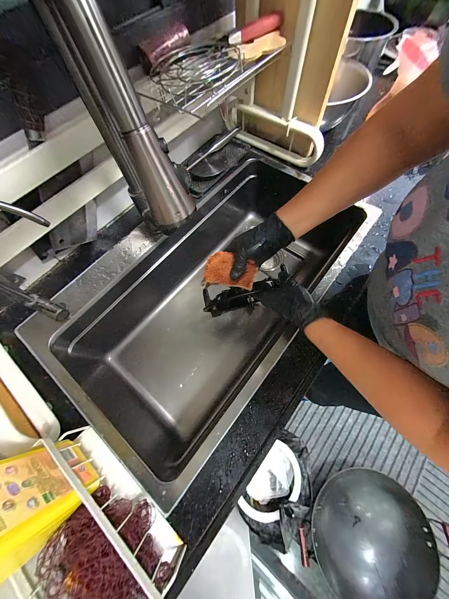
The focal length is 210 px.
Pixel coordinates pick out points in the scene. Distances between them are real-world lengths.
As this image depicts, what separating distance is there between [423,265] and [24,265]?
0.67 metres

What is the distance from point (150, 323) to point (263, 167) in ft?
1.94

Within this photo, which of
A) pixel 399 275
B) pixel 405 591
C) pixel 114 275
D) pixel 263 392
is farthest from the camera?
pixel 405 591

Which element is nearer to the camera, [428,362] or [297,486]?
[428,362]

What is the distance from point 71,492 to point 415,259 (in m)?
0.46

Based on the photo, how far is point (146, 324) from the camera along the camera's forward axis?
0.63m

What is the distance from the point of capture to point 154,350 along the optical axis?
0.62 m

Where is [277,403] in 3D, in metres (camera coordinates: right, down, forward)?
(0.093, 0.183, 0.365)

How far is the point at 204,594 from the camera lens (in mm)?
526

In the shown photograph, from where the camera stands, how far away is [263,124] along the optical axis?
583 mm

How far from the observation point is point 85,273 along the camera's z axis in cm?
48.4

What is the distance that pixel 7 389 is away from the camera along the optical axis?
0.38 m

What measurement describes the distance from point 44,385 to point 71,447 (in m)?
0.17

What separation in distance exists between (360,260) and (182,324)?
0.52m

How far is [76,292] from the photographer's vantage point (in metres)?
0.46

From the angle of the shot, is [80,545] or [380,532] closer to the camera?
[80,545]

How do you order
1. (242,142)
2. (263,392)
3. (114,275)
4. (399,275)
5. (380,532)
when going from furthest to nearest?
(380,532) > (242,142) > (114,275) > (263,392) > (399,275)

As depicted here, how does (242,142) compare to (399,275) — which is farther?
(242,142)

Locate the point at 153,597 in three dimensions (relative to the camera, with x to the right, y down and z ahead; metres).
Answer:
(-0.073, 0.305, 0.213)

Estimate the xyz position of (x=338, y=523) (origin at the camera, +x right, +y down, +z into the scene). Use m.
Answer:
(0.468, 0.914, 0.850)

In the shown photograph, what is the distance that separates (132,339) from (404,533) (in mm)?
1147

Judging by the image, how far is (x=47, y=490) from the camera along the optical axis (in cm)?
22.5

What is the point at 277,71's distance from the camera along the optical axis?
46.4cm
